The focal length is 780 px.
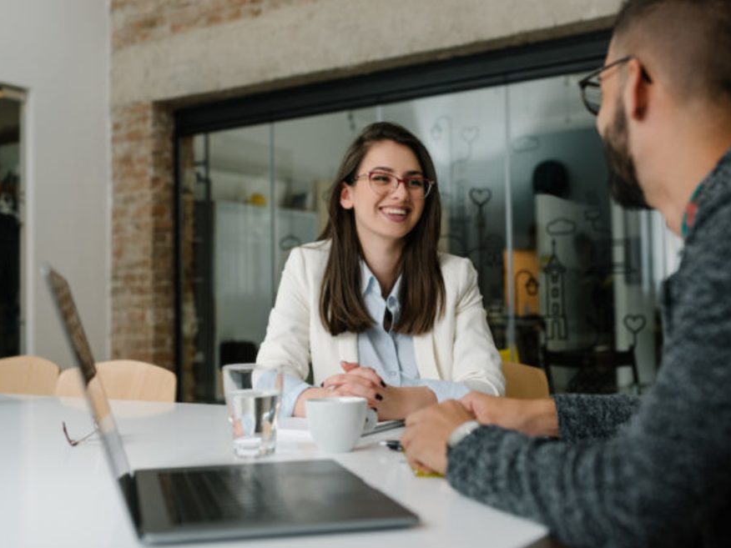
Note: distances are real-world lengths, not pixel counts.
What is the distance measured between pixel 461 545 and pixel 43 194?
425 cm

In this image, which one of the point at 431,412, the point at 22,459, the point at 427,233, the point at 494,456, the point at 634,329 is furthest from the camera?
the point at 634,329

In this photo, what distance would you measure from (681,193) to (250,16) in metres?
3.84

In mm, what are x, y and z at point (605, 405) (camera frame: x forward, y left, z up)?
(1267, -387, -213)

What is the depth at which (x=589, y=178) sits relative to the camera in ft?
12.0

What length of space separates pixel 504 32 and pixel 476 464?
3054 mm

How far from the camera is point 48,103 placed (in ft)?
14.8

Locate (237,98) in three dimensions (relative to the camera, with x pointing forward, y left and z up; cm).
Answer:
(462, 77, 105)

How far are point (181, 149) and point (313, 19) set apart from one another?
51.7 inches

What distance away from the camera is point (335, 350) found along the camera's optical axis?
2049 millimetres

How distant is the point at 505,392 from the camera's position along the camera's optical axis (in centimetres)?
205

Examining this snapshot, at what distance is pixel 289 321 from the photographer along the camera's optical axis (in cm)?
208

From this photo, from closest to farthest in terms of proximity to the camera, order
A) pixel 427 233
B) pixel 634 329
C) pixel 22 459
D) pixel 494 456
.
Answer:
1. pixel 494 456
2. pixel 22 459
3. pixel 427 233
4. pixel 634 329

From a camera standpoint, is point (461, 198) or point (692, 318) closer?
point (692, 318)

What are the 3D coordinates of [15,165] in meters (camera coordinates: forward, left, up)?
(4.36, 2.00, 0.62)

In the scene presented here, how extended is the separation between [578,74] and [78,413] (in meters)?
2.80

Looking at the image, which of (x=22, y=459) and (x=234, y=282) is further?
(x=234, y=282)

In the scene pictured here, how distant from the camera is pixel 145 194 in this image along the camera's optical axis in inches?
186

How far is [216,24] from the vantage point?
449 cm

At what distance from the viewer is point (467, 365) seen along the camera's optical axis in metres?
1.94

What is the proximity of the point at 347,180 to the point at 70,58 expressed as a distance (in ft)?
10.5

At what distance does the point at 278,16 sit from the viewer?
4.26 meters

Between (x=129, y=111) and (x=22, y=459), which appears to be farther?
(x=129, y=111)
